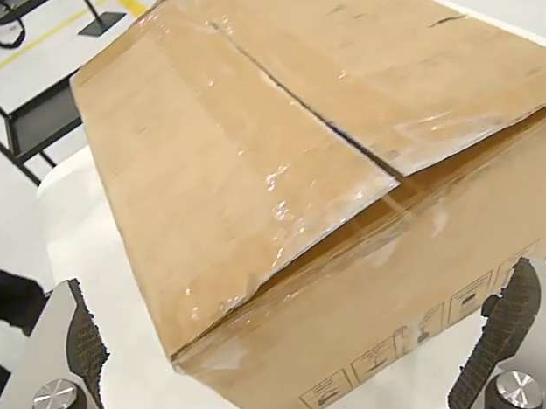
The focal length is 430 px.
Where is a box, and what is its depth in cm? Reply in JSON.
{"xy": [325, 158], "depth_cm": 20.4}
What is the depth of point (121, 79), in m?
0.348
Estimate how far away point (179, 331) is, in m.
0.190
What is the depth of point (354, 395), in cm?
32.5
